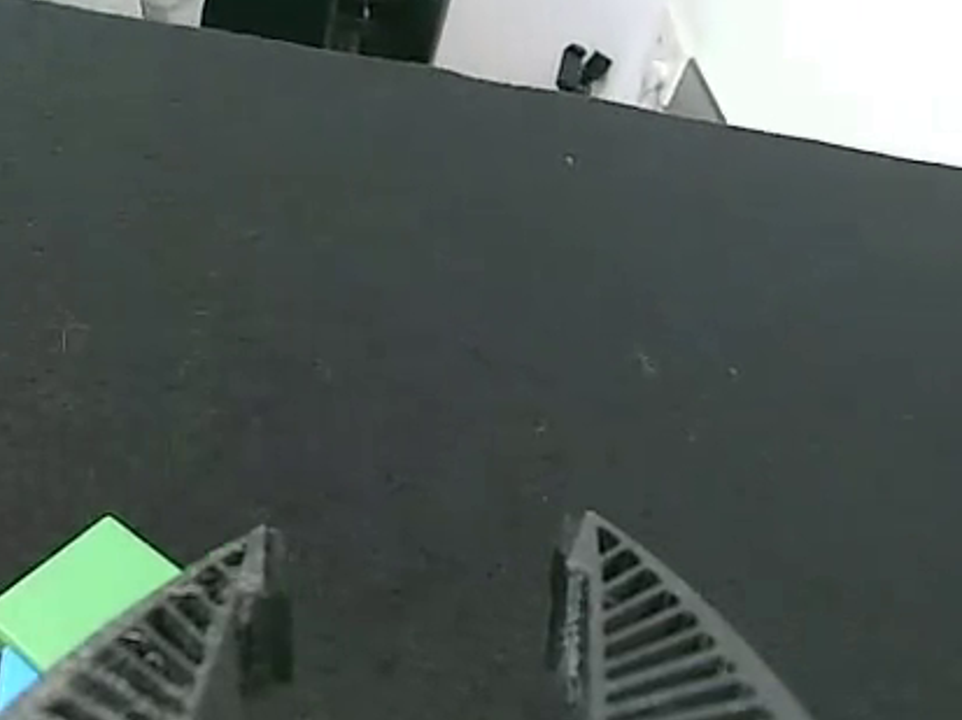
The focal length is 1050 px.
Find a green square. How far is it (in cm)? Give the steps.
Position in the image: (82, 588)
Edge pixels: (6, 646), (144, 543)
Apparent size = √((144 − 6)² + (646 − 543)²) = 172 px
True size ≈ 3.2 cm
Distance = focal length × true size ÷ apparent size = 1050 × 3.2 ÷ 172 = 19.5 cm
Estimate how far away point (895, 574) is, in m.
0.24
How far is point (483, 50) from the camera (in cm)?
108.6
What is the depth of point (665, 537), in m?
0.24
